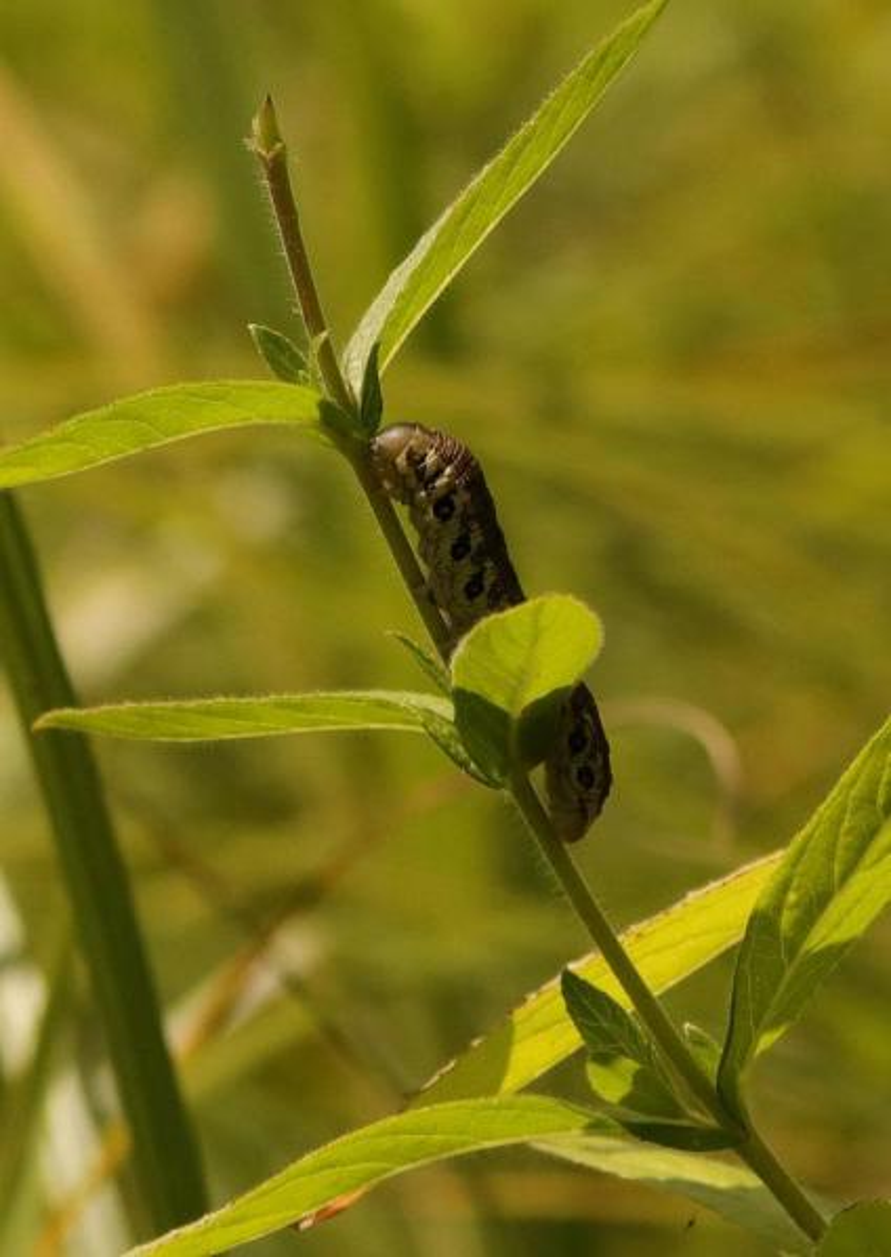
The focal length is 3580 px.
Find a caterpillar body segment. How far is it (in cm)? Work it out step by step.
Pixel: (482, 593)
Edge pixels: (402, 425), (595, 816)
Apparent span = √((595 − 402)² + (816 − 425)²) = 436 px
Real span ≈ 5.4 cm
Depth = focal length × real span / apparent span = 3580 × 5.4 / 436 = 44.3 cm
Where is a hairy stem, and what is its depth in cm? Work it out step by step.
Pixel: (328, 362)
Edge pixels: (257, 114), (442, 656)
Apparent span = √((442 − 257)² + (656 − 114)²) = 573 px
Real span ≈ 6.3 cm
Depth = focal length × real span / apparent span = 3580 × 6.3 / 573 = 39.4 cm
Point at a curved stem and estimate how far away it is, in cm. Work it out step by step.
Pixel: (658, 1014)
Edge pixels: (511, 782), (810, 1237)
Apparent span = √((810 − 511)² + (1237 − 782)²) = 544 px
Real span ≈ 6.2 cm
Depth = focal length × real span / apparent span = 3580 × 6.2 / 544 = 40.8 cm
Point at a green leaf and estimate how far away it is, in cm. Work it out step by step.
Pixel: (253, 715)
Edge pixels: (38, 724), (450, 707)
Apparent span = √((450 − 38)² + (724 − 707)²) = 412 px
Real span ≈ 4.7 cm
Depth = focal length × real span / apparent span = 3580 × 4.7 / 412 = 40.8 cm
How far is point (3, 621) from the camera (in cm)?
52.8
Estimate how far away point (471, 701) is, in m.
0.41
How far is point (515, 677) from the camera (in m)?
0.40
